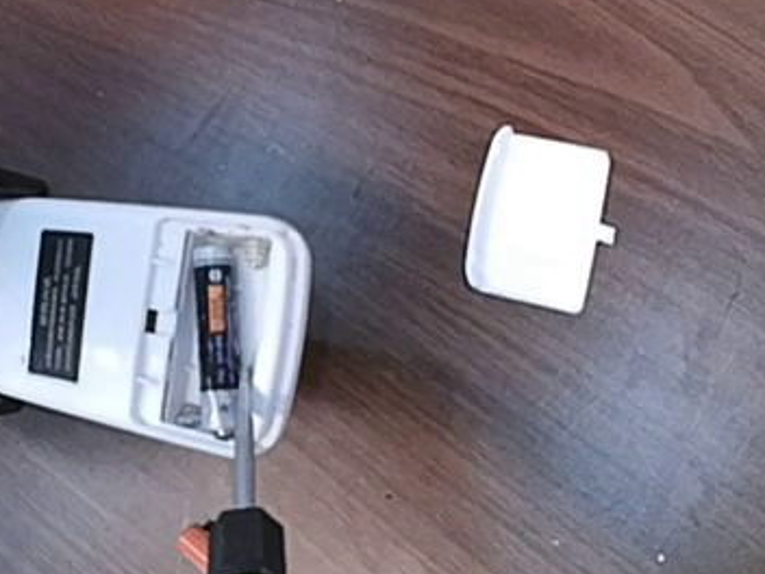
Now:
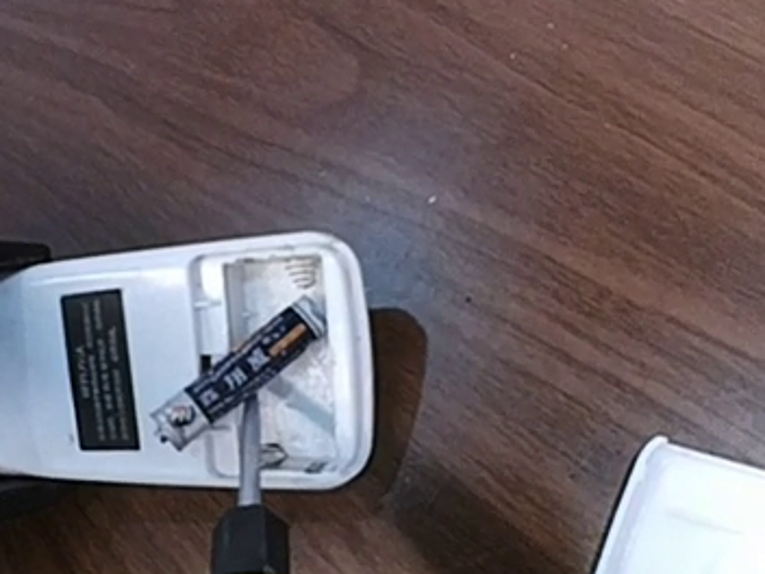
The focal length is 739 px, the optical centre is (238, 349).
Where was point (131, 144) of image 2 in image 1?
out of view
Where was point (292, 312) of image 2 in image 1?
moved
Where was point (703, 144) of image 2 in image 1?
out of view
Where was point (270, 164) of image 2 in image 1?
out of view
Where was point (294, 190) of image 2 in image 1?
[237, 1]
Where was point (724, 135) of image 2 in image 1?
out of view
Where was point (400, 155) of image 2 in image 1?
out of view
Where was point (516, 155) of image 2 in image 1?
out of view
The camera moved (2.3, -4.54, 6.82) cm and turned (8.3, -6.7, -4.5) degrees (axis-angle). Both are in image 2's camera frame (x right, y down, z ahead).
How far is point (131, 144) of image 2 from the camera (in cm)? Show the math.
In image 1: out of view, so can't triangulate
Estimated depth ≈ 22.8 cm
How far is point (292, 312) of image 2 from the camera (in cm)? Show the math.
In image 1: it moved, so can't triangulate
Estimated depth ≈ 15.0 cm
